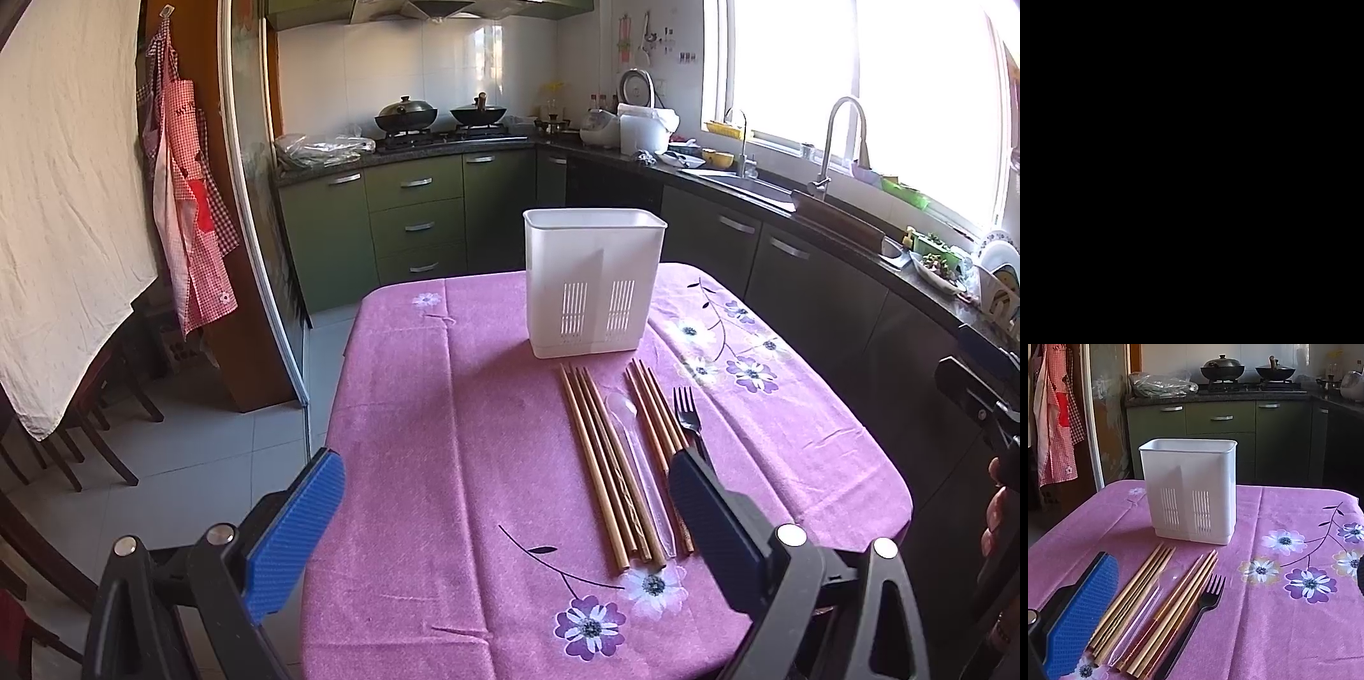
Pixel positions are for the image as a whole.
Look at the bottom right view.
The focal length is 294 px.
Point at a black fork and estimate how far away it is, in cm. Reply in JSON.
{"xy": [1196, 619], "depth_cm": 31.3}
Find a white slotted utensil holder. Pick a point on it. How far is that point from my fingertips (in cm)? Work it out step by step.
Where the fingertips would meet: at (1236, 556), depth ~ 12.9 cm
White slotted utensil holder: at (1190, 489), depth ~ 43.2 cm
Ahead = object depth - fingertip depth = 43.2 - 12.9 = 30.3 cm
Right of the fingertips ~ -6.6 cm
Down from the fingertips ~ -1.5 cm
Straight-line distance = sqrt(ahead**2 + right**2 + down**2) = sqrt(30.3**2 + (-6.6)**2 + (-1.5)**2) = 31.0 cm
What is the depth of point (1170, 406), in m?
1.88
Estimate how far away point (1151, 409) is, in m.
1.87
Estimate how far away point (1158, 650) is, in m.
0.27
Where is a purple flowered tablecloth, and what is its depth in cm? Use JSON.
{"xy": [1283, 660], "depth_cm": 25.8}
